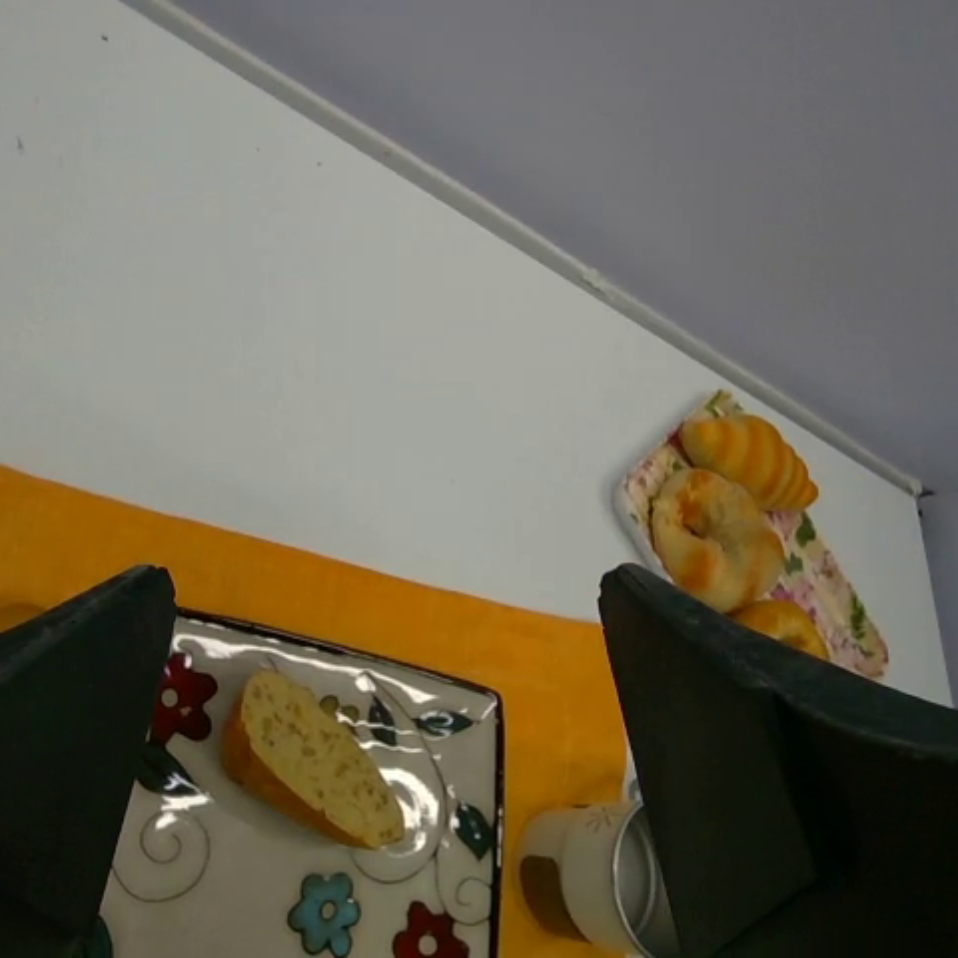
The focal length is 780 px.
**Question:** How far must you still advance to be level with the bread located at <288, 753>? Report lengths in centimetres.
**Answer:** The approach-axis offset between the TCP and the bread located at <288, 753> is 4.2 cm.

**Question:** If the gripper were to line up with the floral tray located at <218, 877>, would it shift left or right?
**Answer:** For alignment with the floral tray located at <218, 877>, the direction of travel is left.

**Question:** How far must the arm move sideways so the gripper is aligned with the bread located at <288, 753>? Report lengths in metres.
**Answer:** To line the gripper up with the bread located at <288, 753>, it needs to move 0.049 m left.

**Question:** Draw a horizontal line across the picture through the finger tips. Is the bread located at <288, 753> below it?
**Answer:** Yes.

